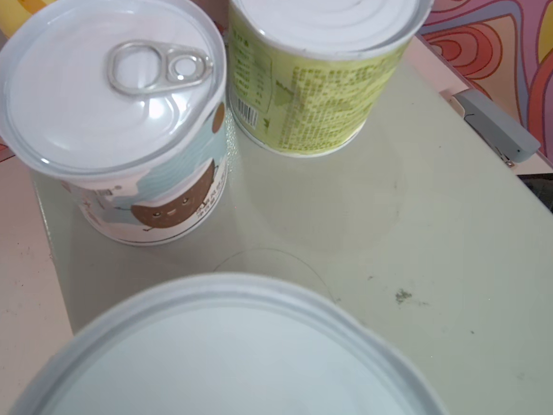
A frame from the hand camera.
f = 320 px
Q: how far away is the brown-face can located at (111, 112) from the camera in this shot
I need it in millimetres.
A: 90 millimetres
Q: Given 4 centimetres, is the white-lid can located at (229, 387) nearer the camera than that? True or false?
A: false
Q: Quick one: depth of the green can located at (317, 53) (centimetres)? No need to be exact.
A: 11 centimetres
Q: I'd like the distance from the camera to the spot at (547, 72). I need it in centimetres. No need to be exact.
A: 63 centimetres
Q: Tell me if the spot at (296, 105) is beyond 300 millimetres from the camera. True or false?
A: false
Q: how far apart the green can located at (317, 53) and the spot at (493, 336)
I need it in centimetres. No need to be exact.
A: 13 centimetres
